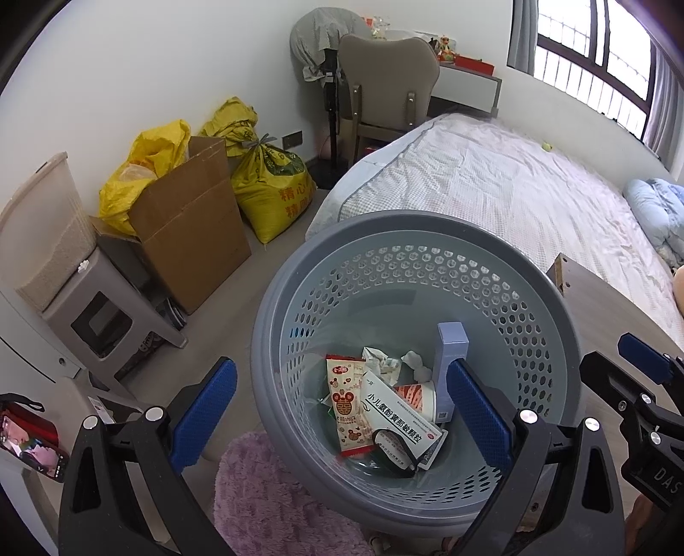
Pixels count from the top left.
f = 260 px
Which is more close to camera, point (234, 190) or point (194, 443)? Point (194, 443)
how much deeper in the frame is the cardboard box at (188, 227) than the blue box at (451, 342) 18.3 in
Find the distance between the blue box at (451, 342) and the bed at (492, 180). 20.3 in
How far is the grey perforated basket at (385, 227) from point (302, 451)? 7.9 in
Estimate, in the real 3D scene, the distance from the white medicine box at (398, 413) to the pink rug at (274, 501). 7.0 in
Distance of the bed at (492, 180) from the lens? 22.0 in
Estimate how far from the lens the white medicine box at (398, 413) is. 11.1 in
